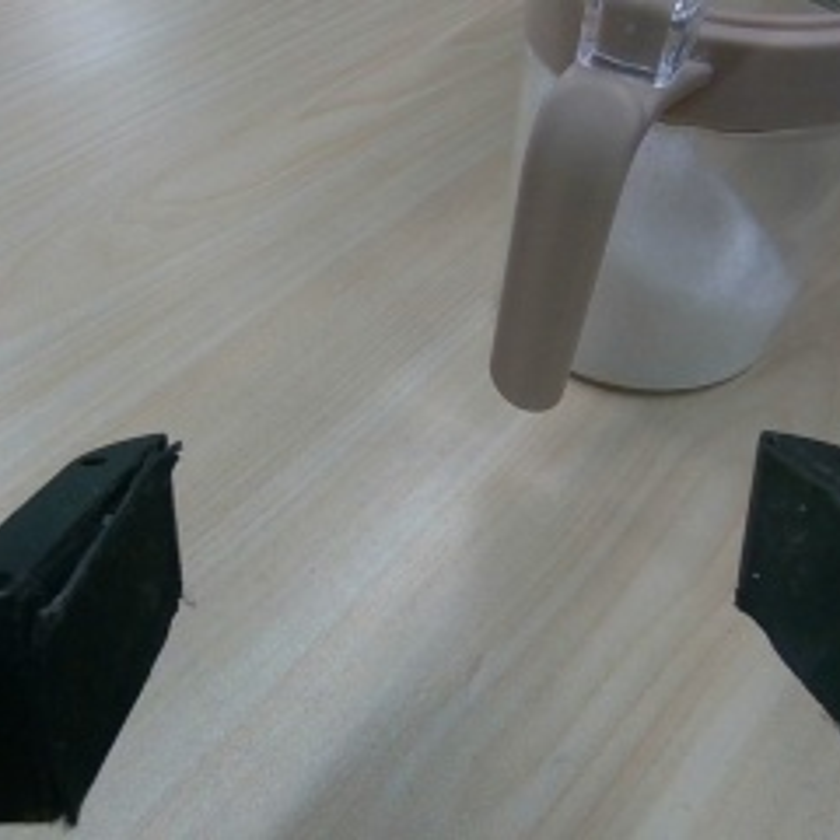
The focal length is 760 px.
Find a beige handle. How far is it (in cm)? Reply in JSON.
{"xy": [600, 110], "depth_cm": 12.4}
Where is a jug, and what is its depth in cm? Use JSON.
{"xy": [698, 141], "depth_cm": 14.5}
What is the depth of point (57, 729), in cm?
6.7
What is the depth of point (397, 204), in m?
0.254
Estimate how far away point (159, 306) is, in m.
0.222
